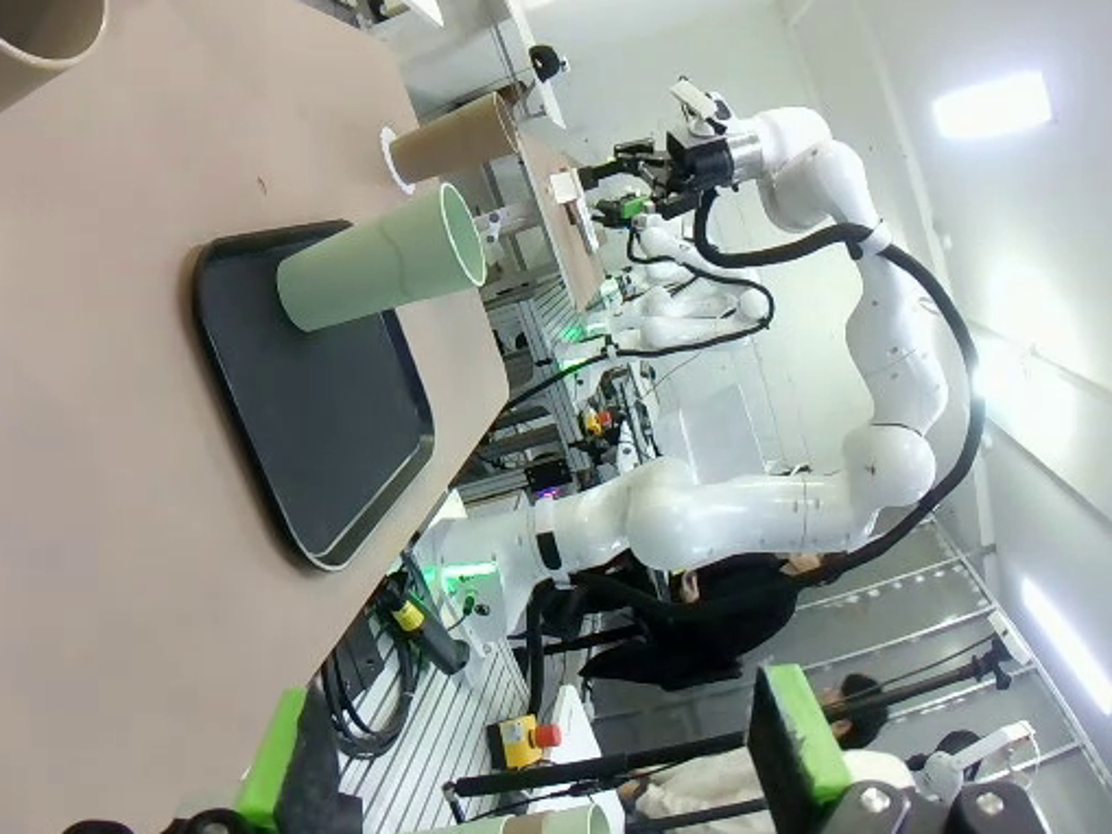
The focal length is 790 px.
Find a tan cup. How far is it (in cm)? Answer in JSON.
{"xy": [477, 136], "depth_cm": 96.8}
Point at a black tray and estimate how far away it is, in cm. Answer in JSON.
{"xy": [330, 409], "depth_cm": 66.8}
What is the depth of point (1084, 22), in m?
1.70
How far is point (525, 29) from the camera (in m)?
3.63
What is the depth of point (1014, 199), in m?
2.64
